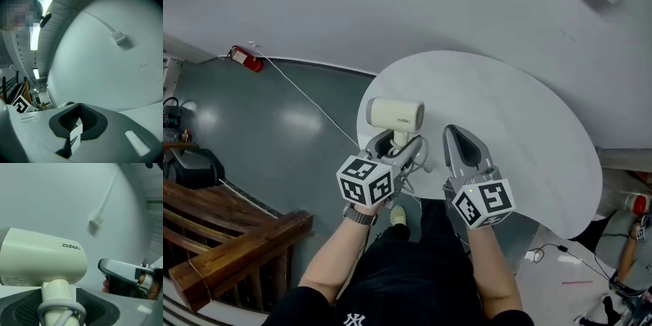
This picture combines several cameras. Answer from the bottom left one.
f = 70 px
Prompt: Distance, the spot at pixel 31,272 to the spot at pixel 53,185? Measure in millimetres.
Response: about 515 millimetres

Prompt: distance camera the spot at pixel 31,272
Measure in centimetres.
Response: about 5.9 centimetres

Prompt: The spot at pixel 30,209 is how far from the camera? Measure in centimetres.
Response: about 33.3 centimetres

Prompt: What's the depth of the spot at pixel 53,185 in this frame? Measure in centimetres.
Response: about 37.5 centimetres

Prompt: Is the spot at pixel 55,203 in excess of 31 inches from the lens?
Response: no

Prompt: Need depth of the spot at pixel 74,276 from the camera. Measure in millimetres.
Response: about 90 millimetres

